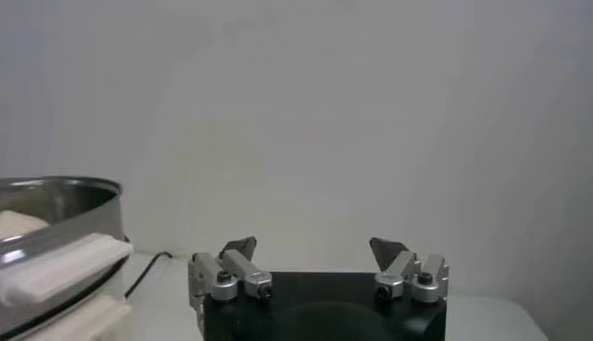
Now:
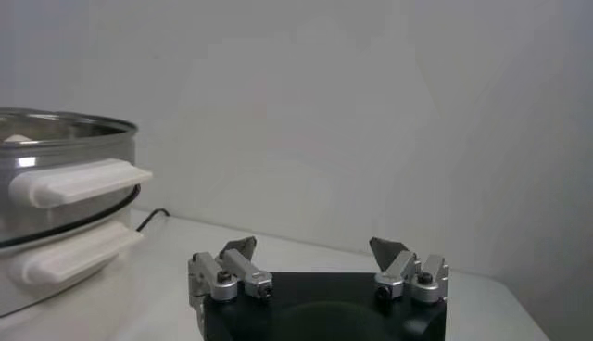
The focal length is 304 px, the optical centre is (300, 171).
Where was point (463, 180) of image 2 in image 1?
[464, 200]
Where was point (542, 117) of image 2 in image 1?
[538, 129]
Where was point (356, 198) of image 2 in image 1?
[356, 227]
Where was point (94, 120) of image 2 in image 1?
[79, 181]
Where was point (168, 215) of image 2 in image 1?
[171, 257]
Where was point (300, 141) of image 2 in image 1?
[294, 174]
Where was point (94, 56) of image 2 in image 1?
[87, 108]
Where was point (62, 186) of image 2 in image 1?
[35, 282]
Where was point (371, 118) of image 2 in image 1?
[362, 145]
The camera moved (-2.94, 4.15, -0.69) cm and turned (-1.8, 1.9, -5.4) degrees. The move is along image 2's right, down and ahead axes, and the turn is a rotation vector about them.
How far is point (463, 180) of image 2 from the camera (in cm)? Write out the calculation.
Same point in image 1: (464, 200)
Lens distortion: small
Without the rotation = (464, 200) rotated by (1.8, -1.9, 5.4) degrees = (448, 205)
Disparity in y = 205 - 180 = 25 px
Pixels from centre = 205 - 171 = 34 px
Depth = (focal length × move down - pixels from centre × move ahead) / disparity = (304 × 4.15 - 34 × (-0.69)) / 25 = (1261.6 - (-23.46)) / 25 = 1285.06 / 25 = 51.4 cm
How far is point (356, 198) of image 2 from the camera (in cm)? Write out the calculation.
Same point in image 1: (356, 227)
Lens distortion: small
Without the rotation = (356, 227) rotated by (1.8, -1.9, 5.4) degrees = (340, 221)
Disparity in y = 221 - 198 = 23 px
Pixels from centre = 221 - 171 = 50 px
Depth = (focal length × move down - pixels from centre × move ahead) / disparity = (304 × 4.15 - 50 × (-0.69)) / 23 = (1261.6 - (-34.5)) / 23 = 1296.1 / 23 = 56.4 cm
